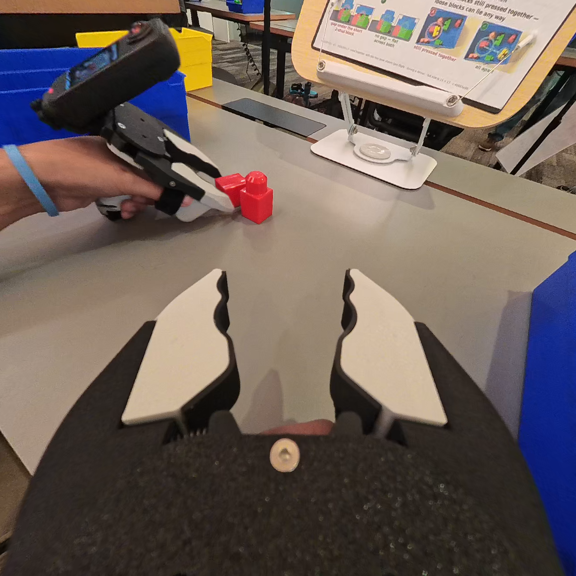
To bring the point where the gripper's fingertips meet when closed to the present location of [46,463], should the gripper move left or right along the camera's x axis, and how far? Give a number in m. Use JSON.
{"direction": "left", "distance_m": 0.051}

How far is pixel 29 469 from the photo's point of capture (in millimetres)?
156

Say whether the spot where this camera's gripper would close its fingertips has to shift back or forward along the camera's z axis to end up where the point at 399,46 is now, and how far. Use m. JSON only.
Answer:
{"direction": "forward", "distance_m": 0.181}

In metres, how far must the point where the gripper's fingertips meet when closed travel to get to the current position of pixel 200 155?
0.265

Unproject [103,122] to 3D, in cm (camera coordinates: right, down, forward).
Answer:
(-16.5, -14.7, 21.6)

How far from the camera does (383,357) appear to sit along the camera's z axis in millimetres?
75

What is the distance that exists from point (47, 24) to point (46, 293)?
699mm

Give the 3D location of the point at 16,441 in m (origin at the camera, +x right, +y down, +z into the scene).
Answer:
(-0.186, 0.105, 0.165)

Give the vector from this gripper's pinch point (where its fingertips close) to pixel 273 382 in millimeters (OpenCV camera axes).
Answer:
(-12, 89, 60)

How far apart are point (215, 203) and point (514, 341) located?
0.361 metres

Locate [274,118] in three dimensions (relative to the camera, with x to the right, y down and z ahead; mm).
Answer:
(-33, -404, 578)

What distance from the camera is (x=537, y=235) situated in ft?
1.204

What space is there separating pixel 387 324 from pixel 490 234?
1.286 ft

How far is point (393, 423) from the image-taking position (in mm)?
61

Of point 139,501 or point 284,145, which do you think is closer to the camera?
point 139,501

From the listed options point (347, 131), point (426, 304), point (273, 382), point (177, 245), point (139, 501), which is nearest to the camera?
point (139, 501)

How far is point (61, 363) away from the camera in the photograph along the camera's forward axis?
199 mm

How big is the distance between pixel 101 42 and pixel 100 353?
2.307 feet

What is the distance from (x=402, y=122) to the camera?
4.796ft

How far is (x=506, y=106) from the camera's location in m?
0.297

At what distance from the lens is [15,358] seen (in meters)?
0.198

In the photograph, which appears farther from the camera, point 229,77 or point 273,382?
point 229,77

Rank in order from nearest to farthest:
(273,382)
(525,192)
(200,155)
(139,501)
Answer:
(139,501)
(273,382)
(200,155)
(525,192)

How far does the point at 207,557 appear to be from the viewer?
0.122 feet

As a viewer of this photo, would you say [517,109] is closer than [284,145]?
Yes

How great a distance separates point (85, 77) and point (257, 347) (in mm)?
259

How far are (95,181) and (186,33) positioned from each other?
2.332ft
